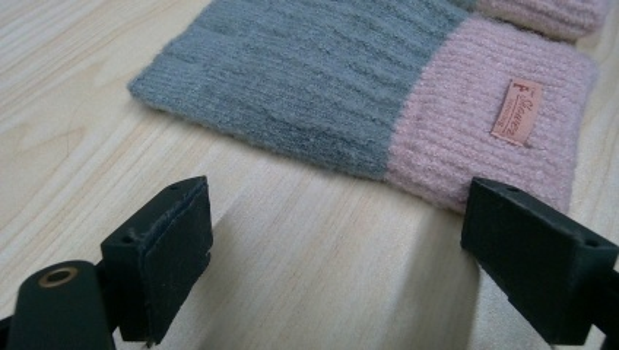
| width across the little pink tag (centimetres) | 1.1 |
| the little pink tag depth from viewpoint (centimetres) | 10.9 |
